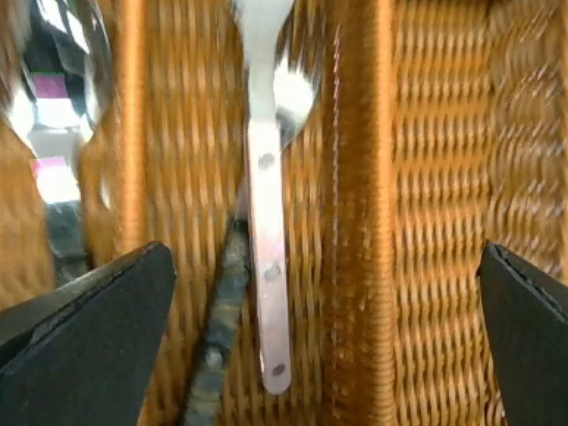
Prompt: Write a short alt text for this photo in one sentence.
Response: Metal cutlery lies in the compartments of a woven wicker basket.

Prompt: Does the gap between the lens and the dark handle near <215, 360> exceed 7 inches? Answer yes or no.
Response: yes

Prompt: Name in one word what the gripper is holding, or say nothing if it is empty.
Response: Nothing

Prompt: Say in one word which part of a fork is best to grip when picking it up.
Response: Handle

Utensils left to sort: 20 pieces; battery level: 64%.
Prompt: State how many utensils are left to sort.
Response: 20 pieces

